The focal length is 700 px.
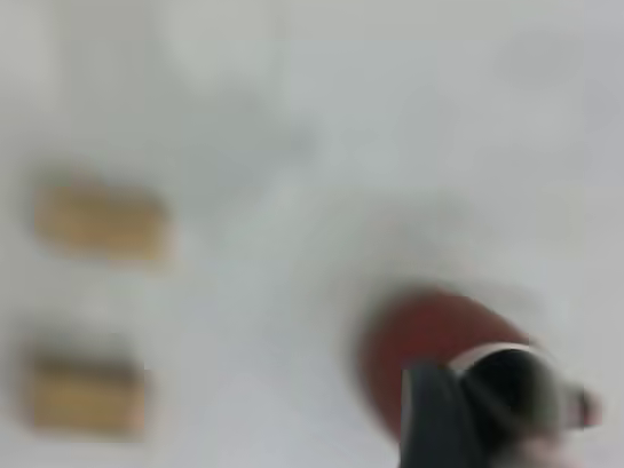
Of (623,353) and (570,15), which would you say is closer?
(570,15)

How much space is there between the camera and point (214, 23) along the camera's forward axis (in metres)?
0.357

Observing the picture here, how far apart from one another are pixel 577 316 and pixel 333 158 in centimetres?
20.5

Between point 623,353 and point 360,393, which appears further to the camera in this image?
point 623,353

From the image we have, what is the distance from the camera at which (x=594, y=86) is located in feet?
1.427

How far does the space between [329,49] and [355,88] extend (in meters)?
0.026

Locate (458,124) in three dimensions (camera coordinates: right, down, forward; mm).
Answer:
(85, -64, 413)

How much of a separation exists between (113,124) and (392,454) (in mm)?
267

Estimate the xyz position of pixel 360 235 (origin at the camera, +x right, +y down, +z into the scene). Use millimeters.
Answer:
(28, 1, 410)

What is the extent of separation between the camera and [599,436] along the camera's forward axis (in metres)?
0.496

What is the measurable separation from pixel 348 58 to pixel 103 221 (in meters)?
0.157

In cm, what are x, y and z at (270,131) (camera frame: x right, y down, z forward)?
(-2.2, -5.6, 37.9)

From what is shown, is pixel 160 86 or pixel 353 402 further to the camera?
pixel 353 402

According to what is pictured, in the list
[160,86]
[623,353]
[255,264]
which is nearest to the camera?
[160,86]

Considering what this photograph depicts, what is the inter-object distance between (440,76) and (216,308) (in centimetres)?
18.3

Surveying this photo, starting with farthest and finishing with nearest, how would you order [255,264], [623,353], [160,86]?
[623,353] → [255,264] → [160,86]

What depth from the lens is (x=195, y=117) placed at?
0.365m

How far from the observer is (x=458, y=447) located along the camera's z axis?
0.094 metres

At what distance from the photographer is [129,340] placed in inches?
15.08

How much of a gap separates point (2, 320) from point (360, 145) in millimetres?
212

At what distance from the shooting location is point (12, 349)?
1.197 feet

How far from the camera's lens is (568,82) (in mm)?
429

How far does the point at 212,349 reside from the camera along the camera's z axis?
1.308ft
